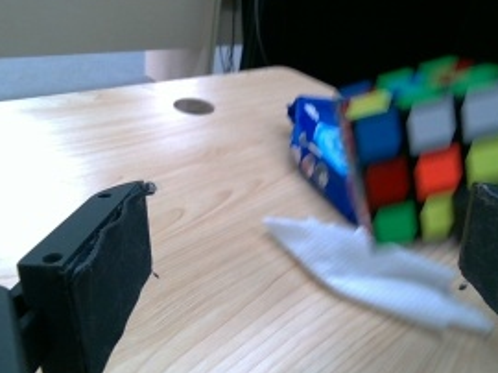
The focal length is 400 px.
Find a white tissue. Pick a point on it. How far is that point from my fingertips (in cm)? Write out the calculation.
Where the fingertips would meet: at (300, 204), depth ≈ 11.2 cm
White tissue: at (380, 276), depth ≈ 28.0 cm
Ahead = object depth - fingertip depth = 28.0 - 11.2 = 16.8 cm
Right of the fingertips ≈ 7.1 cm
Down from the fingertips ≈ 5.3 cm
Straight-line distance = sqrt(ahead^2 + right^2 + down^2) = sqrt(16.8^2 + 7.1^2 + 5.3^2) = 19.0 cm
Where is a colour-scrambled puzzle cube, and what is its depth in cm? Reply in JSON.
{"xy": [425, 119], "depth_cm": 17.8}
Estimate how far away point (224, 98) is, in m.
0.522
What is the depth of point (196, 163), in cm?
37.6
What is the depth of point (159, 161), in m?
0.367
